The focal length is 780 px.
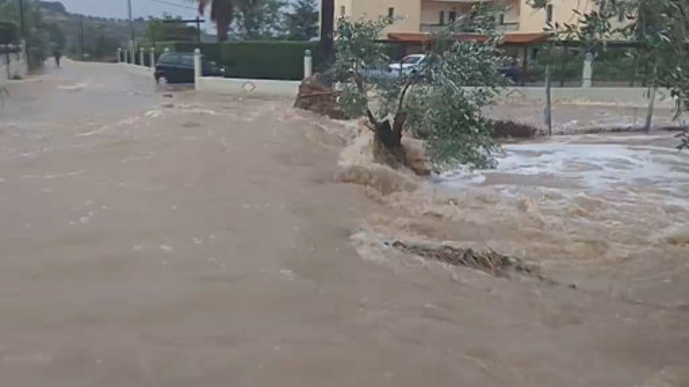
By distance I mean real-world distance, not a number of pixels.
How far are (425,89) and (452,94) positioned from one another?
0.62m

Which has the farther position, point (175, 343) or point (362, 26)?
point (362, 26)

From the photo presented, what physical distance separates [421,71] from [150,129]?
5.81 metres

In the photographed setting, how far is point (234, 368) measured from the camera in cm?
433

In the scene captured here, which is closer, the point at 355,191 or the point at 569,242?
the point at 569,242

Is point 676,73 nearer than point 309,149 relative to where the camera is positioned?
Yes

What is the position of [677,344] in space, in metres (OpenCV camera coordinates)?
(2.16, 0.98, 5.06)

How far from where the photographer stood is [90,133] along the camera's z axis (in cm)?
1426

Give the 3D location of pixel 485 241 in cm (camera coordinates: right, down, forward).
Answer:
(138, 47, 766)

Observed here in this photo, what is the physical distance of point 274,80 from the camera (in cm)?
2588

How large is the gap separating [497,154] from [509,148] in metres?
2.21

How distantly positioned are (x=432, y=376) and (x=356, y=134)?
9.38m

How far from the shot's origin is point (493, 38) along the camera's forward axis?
418 inches

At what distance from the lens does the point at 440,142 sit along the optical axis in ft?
34.4

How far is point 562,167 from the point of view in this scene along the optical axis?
41.7 ft

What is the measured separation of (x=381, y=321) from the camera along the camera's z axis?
514 cm

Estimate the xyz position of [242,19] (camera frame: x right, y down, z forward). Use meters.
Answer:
(-5.00, -8.57, 38.48)

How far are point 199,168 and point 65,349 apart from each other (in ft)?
19.9

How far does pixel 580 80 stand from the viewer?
24052 millimetres

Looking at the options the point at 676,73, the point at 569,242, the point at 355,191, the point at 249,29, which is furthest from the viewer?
the point at 249,29

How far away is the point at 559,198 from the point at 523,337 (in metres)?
5.37

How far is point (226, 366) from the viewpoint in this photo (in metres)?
4.37

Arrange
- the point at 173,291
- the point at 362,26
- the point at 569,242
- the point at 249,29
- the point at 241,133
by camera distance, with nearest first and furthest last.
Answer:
the point at 173,291, the point at 569,242, the point at 362,26, the point at 241,133, the point at 249,29
